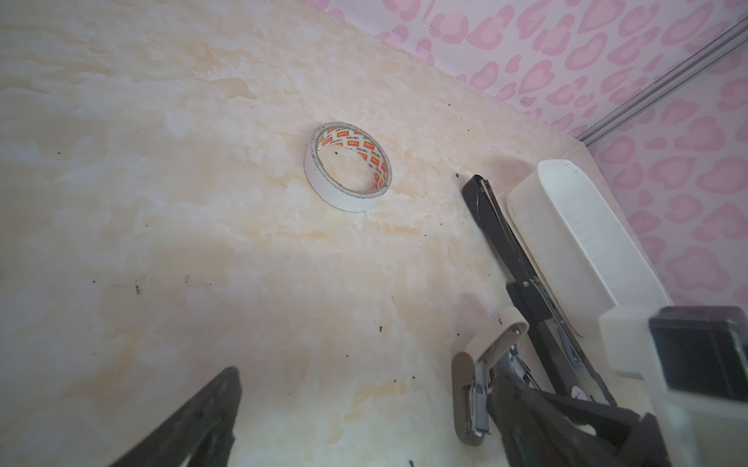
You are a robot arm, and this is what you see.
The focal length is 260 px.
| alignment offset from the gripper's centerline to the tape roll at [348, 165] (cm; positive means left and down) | 1.5, -1.8 |
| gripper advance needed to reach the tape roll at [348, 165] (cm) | 23.4 |
